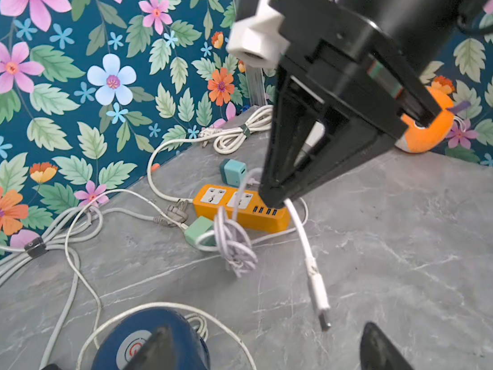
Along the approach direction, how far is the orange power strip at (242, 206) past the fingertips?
The axial distance from the jaws to the orange power strip at (242, 206) is 33.0 centimetres.

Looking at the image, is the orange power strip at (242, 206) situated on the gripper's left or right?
For alignment with the orange power strip at (242, 206), the direction of travel is left.

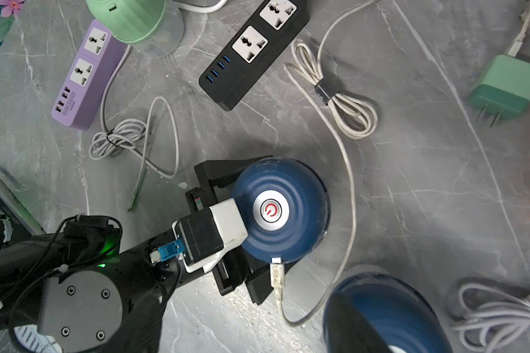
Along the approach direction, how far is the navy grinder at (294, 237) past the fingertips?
The axial distance from the jaws to the navy grinder at (294, 237) is 10.1 centimetres.

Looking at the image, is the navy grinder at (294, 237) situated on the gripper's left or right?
For alignment with the navy grinder at (294, 237), the direction of travel is right.

